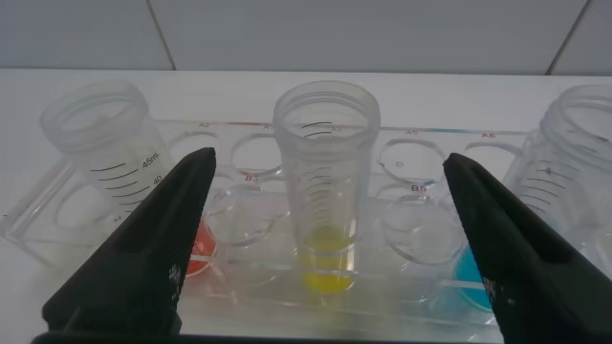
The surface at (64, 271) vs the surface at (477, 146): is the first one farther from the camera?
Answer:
no
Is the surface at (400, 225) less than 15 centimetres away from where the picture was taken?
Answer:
no
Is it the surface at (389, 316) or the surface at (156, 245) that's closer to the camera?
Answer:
surface at (156, 245)
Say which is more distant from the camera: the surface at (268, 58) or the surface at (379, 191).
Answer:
surface at (268, 58)
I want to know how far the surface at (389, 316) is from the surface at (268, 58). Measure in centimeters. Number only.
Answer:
27.5
